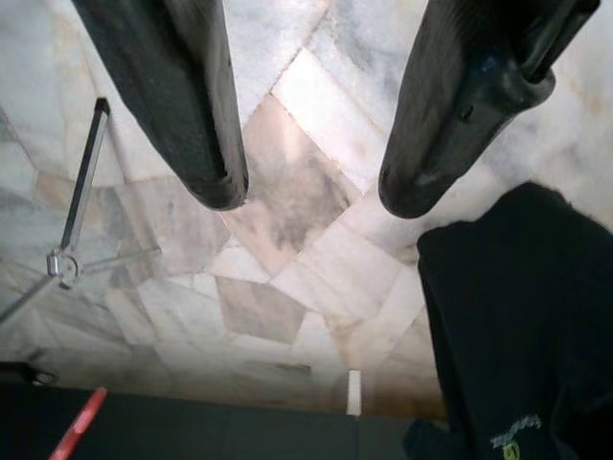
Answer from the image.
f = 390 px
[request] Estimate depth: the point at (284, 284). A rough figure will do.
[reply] 103 cm.
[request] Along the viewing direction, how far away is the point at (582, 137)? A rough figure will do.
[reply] 78 cm.
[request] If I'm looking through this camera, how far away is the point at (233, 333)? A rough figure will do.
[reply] 118 cm.
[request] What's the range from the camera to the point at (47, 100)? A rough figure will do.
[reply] 84 cm.
